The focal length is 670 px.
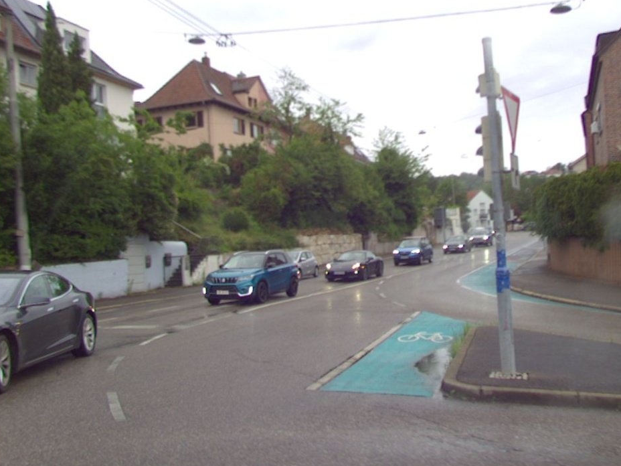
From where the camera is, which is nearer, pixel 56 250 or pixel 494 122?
pixel 494 122

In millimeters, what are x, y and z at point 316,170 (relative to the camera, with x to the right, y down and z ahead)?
(504, -4608, 50920)

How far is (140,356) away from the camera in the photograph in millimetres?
12331

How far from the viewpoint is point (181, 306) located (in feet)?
90.9

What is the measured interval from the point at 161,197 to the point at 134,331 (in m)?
13.2

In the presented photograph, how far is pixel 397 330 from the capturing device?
15.5m

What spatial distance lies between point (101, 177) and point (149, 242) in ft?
20.7

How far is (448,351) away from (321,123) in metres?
43.2

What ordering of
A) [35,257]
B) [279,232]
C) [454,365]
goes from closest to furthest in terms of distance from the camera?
[454,365] → [35,257] → [279,232]

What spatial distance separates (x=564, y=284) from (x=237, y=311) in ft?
48.9

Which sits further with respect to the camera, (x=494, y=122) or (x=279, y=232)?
(x=279, y=232)

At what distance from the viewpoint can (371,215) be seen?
59.5 meters

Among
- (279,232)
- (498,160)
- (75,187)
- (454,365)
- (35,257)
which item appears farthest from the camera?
(279,232)

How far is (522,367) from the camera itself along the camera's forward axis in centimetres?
932

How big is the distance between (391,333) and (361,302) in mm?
8640

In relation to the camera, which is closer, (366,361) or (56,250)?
(366,361)

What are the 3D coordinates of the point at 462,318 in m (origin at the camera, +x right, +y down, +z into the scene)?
(4.13, 2.26, 17.96)

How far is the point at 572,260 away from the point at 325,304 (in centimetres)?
1075

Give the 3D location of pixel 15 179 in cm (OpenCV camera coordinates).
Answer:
(-931, -163, 2154)

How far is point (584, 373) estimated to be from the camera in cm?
890

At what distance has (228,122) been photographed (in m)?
56.4

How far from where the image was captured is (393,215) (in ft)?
210

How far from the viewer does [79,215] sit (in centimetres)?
2495
